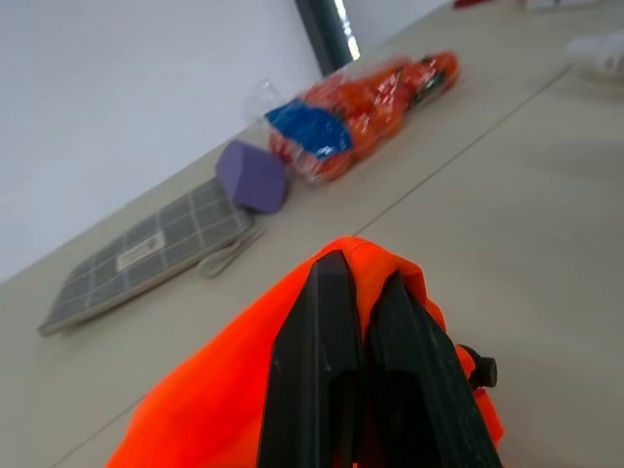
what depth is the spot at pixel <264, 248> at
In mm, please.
Maybe 343 mm.
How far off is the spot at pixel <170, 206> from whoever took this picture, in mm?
Somewhere near 428 mm.
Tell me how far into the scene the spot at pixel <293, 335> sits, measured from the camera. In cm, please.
6.9 cm from the camera.
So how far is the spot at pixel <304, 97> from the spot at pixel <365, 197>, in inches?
Just about 6.0 in.
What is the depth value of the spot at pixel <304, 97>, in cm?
Its depth is about 42.1 cm.
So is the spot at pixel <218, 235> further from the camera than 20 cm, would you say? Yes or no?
Yes.
